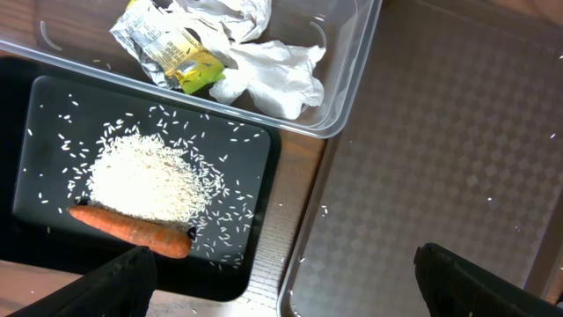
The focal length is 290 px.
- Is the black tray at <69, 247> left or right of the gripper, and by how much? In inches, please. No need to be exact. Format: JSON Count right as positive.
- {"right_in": -9}
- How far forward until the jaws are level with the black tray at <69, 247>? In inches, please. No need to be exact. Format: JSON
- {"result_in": 6}
